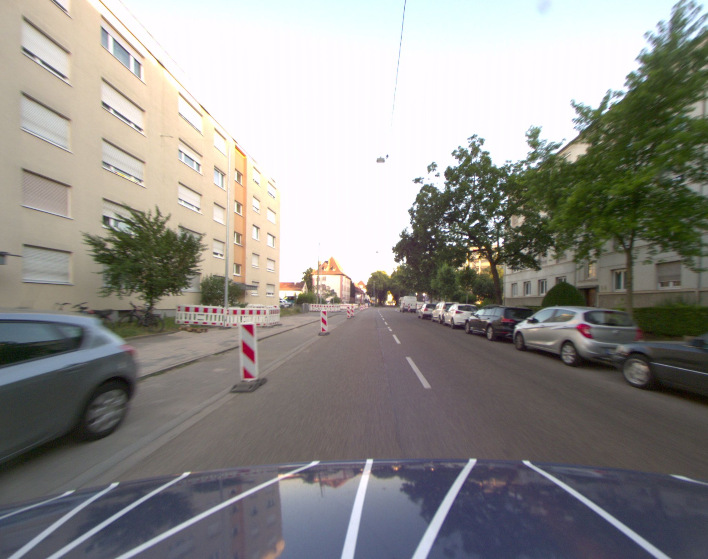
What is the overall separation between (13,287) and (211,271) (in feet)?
39.3

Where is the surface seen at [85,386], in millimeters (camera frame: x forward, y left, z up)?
(3293, 2821, -1142)

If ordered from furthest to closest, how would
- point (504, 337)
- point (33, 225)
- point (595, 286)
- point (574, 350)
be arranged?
point (595, 286) → point (33, 225) → point (504, 337) → point (574, 350)

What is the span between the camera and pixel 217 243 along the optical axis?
2466cm

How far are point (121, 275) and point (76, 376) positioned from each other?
34.3ft

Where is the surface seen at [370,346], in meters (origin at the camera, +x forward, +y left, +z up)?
(11.21, -0.66, -2.53)

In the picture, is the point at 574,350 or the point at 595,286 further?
the point at 595,286

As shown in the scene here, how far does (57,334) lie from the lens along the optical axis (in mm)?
3379

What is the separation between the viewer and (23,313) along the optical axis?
465 inches

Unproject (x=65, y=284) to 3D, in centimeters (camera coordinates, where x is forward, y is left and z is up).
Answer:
(1341, 1193, -30)

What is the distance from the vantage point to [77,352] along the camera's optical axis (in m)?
3.45

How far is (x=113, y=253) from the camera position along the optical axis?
44.2ft

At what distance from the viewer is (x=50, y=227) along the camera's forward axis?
12913 mm

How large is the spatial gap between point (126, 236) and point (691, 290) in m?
28.8

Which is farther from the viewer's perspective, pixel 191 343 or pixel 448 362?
pixel 191 343

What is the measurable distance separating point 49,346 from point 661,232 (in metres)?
17.5

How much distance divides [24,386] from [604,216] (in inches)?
580

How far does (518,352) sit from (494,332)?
1915mm

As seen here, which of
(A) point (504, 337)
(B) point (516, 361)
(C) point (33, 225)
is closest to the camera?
(B) point (516, 361)

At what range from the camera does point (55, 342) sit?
10.8 ft

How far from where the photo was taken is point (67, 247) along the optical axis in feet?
44.2

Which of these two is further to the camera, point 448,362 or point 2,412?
point 448,362

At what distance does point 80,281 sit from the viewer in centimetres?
1389
